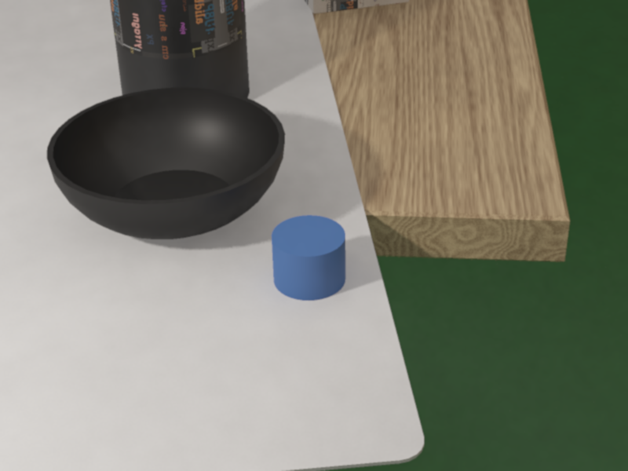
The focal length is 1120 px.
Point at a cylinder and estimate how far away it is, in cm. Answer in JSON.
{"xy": [308, 257], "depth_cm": 48.4}
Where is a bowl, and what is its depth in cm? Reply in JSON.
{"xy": [167, 160], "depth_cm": 58.8}
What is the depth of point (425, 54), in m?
0.712
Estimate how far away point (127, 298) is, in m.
0.501
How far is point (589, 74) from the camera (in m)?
2.541
